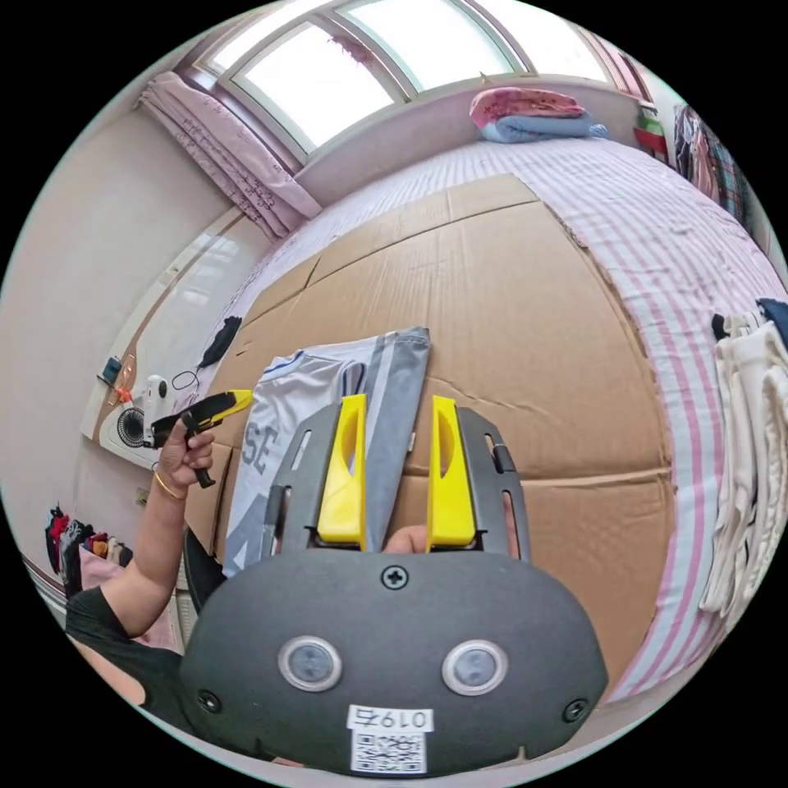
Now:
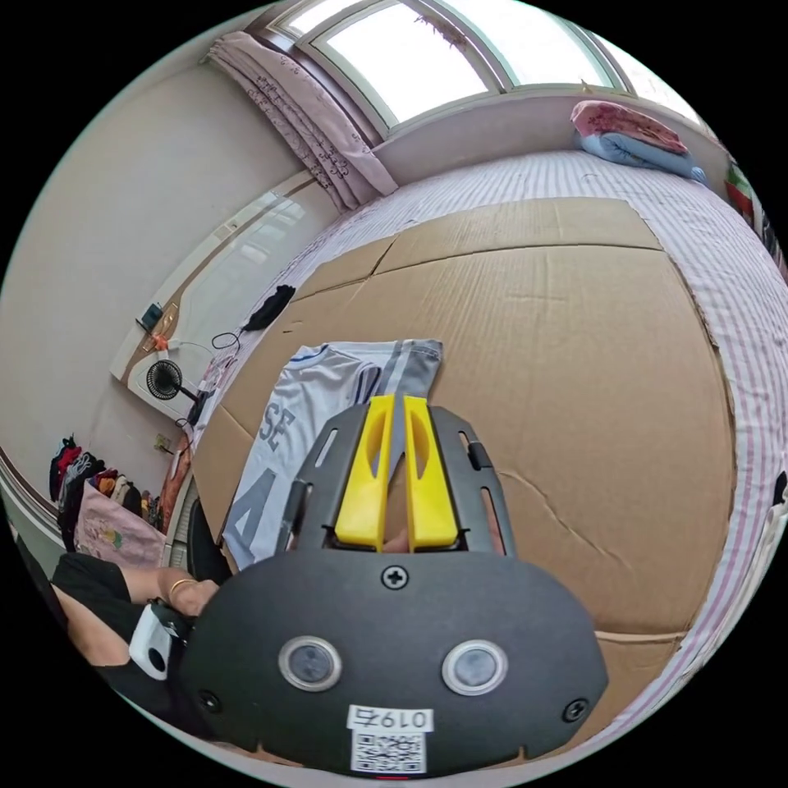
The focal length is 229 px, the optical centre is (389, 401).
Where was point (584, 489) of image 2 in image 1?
[482, 372]
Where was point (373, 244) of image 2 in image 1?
[305, 261]
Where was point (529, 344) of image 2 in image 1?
[424, 297]
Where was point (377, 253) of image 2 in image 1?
[309, 268]
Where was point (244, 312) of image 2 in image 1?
[196, 352]
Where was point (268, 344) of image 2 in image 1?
[225, 371]
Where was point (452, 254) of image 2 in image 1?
[367, 254]
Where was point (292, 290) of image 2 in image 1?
[239, 320]
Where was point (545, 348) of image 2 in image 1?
[436, 295]
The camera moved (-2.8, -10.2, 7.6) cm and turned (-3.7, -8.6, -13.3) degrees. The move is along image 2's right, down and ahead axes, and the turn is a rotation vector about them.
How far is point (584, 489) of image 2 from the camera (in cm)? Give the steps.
Same point in image 1: (482, 372)
Lens distortion: too large to triangulate
Depth by eye ≈ 16.0 cm
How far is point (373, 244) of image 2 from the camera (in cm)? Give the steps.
Same point in image 1: (305, 261)
Lens distortion: too large to triangulate
Depth by eye ≈ 81.1 cm
